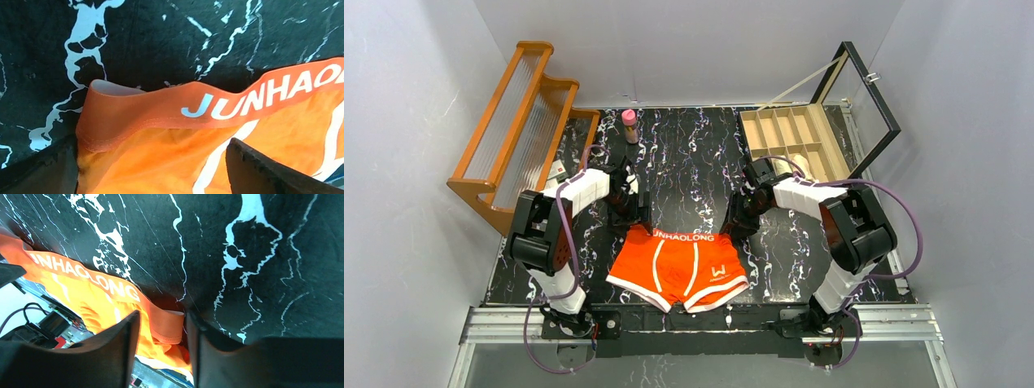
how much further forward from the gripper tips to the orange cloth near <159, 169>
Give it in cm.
0.6 centimetres

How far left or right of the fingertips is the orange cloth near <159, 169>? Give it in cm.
right: 0.4 centimetres

